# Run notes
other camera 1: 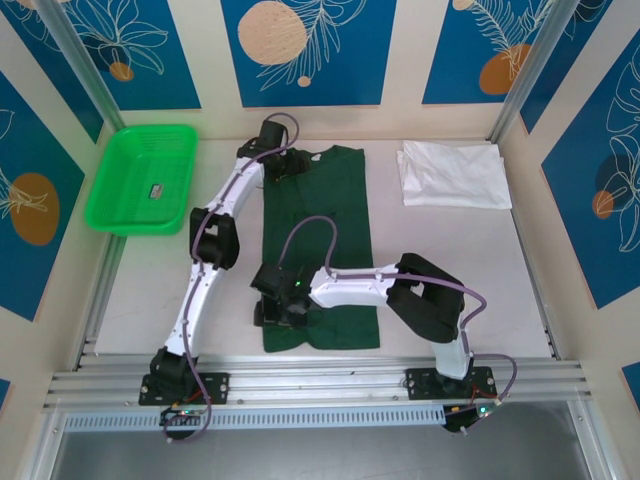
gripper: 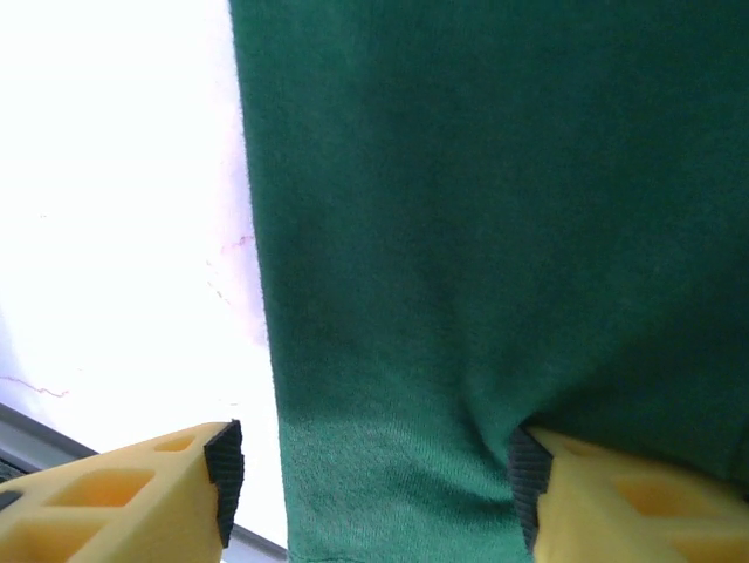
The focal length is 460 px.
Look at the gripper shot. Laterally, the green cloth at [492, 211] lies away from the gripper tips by 0.018 meters right.
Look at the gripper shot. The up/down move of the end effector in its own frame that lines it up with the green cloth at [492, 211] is 0.049 meters up.
